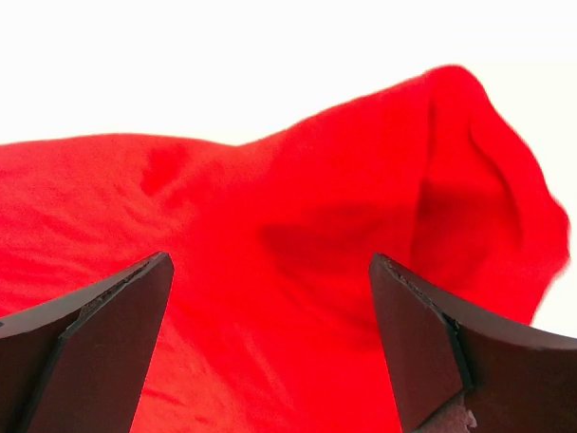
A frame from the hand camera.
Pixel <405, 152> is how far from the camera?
17.5 cm
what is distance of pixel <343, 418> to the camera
23.0 cm
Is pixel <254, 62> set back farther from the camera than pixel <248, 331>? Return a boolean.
false
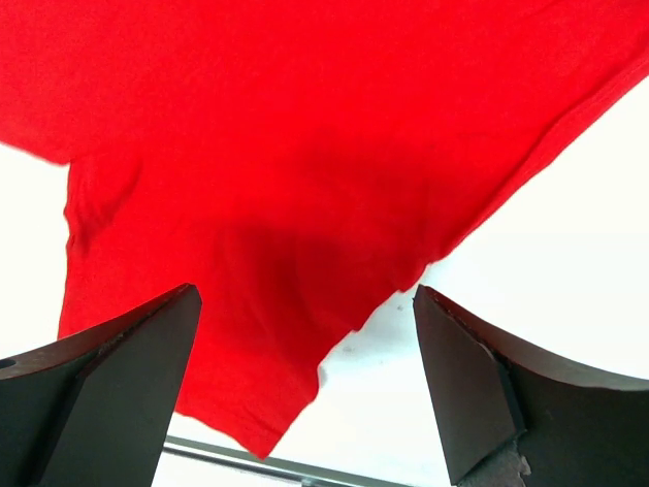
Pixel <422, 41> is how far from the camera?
18.1 cm
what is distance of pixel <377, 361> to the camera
25.0 cm
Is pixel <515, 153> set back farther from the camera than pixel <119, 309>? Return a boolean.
false
